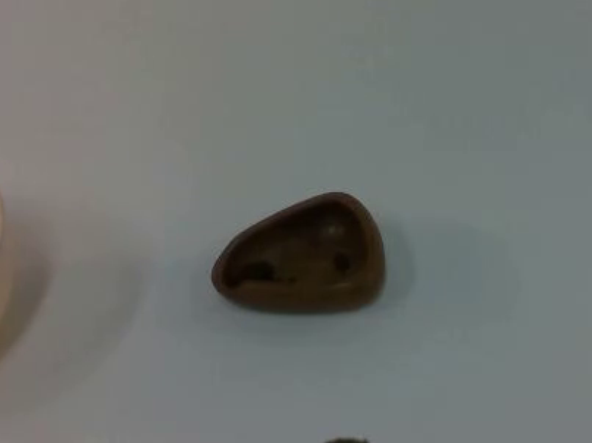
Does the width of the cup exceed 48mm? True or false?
True.
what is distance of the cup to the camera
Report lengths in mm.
The cup sits about 508mm away.
